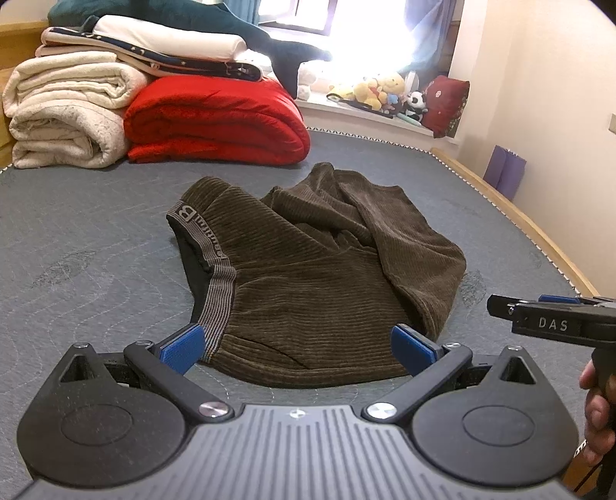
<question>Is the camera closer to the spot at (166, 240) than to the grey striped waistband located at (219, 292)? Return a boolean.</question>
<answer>false</answer>
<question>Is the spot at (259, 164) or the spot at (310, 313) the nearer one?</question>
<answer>the spot at (310, 313)</answer>
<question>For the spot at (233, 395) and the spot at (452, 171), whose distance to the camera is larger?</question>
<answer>the spot at (452, 171)</answer>
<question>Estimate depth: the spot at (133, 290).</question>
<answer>16.3 inches</answer>
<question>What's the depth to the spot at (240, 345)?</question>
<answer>15.2 inches</answer>
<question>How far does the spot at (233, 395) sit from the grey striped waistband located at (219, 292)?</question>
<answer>7.0 inches</answer>
